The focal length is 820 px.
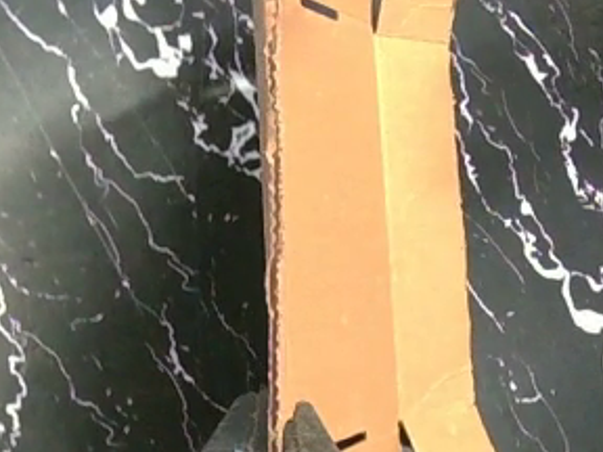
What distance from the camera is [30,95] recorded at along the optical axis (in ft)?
1.097

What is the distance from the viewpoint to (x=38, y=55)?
339 mm

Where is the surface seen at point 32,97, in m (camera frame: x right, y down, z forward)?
(-0.108, -0.051, 0.335)

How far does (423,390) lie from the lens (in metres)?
0.371

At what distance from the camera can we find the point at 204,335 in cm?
34.3

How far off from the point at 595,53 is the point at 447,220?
159 millimetres

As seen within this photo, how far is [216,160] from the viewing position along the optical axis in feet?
1.191

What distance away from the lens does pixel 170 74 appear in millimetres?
363

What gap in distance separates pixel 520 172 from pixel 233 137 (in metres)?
0.160

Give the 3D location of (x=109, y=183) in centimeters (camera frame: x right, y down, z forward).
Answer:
(-7.9, -1.7, 34.0)

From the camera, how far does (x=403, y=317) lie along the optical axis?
368 millimetres

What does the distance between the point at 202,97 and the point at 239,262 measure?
0.075 meters

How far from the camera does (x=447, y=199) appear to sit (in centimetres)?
39.9

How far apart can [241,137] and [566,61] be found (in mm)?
205

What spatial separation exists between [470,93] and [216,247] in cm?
16.5

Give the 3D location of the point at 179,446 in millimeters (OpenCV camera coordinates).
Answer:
(-50, 90, 328)

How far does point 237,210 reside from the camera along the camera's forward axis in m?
0.363

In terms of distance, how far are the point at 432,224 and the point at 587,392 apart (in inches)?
5.12
